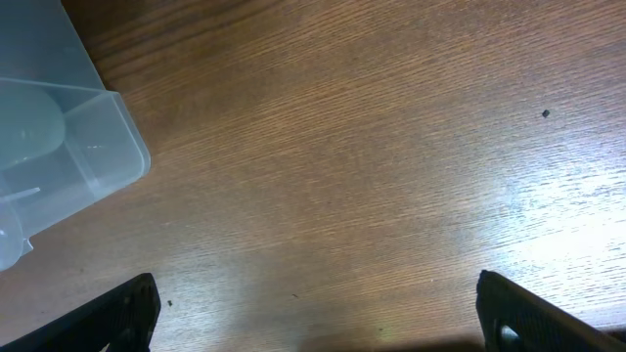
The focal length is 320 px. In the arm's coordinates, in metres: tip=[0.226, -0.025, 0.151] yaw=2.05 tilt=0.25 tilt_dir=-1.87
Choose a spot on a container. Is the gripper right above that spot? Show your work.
Container: at (74, 155)
Spot straight below the gripper: (348, 169)
Error right in the picture ≈ -0.253 m
Error up in the picture ≈ 0.002 m
Picture right, in the arm's axes = (cos(yaw), sin(yaw)) = (cos(2.05), sin(2.05)) = (-0.461, 0.887)
Picture up, in the arm's axes = (-sin(yaw), cos(yaw)) = (-0.887, -0.461)
Move = error right · picture right + error up · picture up = -0.253 · (-0.461, 0.887) + 0.002 · (-0.887, -0.461) = (0.115, -0.225) m
Target = tip + move = (0.226, -0.025) + (0.115, -0.225) = (0.341, -0.250) m
Length of the move = √(0.115² + (-0.225)²) = 0.253 m
Lined up (within 0.02 m)? 0.253 ≥ 0.02, so no
